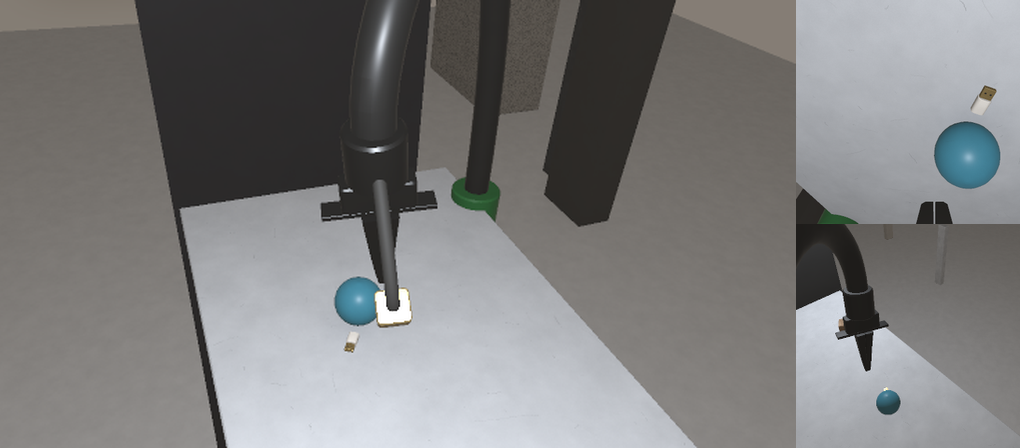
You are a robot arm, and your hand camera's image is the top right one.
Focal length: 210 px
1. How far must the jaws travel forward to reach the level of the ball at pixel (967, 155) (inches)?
2.7 inches
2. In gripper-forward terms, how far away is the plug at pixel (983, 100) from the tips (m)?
0.107 metres
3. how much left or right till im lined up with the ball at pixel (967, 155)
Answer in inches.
right: 1.1 inches
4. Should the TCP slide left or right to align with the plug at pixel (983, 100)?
right
